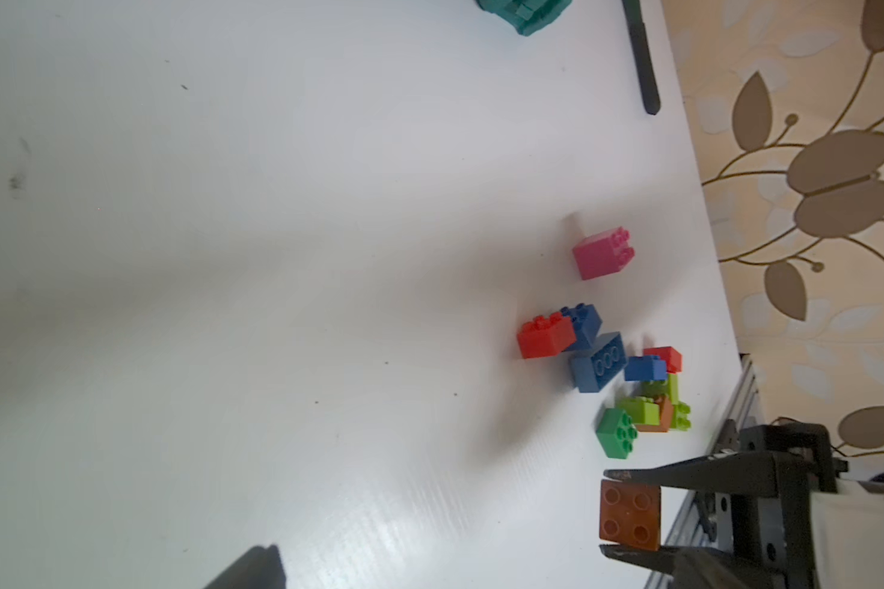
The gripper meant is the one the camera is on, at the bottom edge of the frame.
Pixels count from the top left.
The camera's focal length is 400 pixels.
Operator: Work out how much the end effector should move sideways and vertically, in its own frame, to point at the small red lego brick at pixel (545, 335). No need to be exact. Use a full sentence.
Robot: It's 5 centimetres right and 4 centimetres down in the gripper's frame.
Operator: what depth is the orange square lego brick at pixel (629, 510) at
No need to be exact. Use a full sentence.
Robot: In this image, the depth of the orange square lego brick at pixel (629, 510) is roughly 23 centimetres.
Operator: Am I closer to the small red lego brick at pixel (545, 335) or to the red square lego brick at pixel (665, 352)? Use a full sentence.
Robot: Checking the small red lego brick at pixel (545, 335) against the red square lego brick at pixel (665, 352), the one nearer my gripper is the small red lego brick.
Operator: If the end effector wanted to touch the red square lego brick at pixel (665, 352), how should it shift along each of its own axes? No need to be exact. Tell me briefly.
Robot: You'd move 21 centimetres right, 12 centimetres down and 33 centimetres forward.
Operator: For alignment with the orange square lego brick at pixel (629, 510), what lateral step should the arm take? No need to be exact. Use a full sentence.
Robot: The lateral move that lines the hand up with the orange square lego brick at pixel (629, 510) is 9 centimetres right.
